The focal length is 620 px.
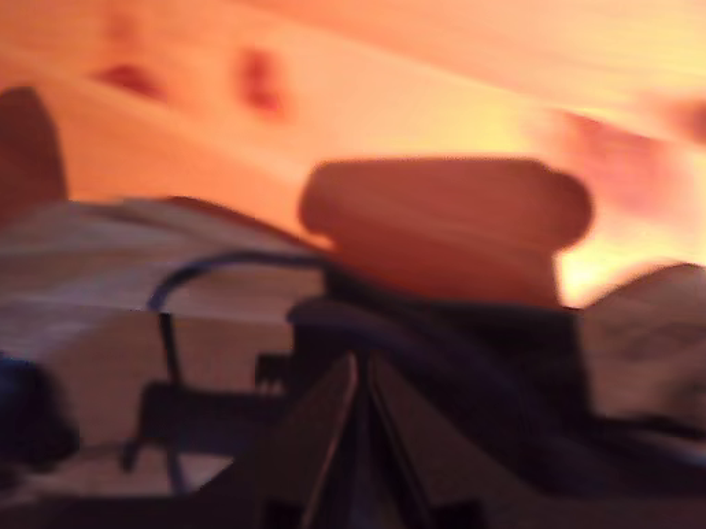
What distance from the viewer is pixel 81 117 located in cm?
25.3

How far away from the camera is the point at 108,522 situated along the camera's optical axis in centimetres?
5.6

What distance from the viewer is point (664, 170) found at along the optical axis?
18.8 cm

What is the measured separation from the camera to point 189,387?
227 mm

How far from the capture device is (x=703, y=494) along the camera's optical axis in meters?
0.170

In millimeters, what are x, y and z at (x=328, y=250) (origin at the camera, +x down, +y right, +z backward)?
(-5, -9, -218)

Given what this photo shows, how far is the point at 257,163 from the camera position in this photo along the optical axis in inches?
9.01

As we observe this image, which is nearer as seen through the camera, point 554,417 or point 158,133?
point 554,417

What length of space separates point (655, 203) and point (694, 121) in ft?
0.089

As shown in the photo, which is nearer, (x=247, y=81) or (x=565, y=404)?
(x=565, y=404)

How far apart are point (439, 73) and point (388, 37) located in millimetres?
23

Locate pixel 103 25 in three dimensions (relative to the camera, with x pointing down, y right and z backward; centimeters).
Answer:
(-9.9, -10.3, -25.4)

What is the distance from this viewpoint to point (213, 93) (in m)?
0.236

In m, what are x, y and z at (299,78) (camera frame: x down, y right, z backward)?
(-0.068, -0.020, -0.226)

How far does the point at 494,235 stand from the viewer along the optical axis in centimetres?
20.2

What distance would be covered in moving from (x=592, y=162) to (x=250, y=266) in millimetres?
121

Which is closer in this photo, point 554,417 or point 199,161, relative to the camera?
point 554,417

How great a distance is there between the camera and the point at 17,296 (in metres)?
0.246

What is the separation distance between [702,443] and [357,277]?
0.111 m

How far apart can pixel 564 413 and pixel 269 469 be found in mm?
121

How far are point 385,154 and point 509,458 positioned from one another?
105mm
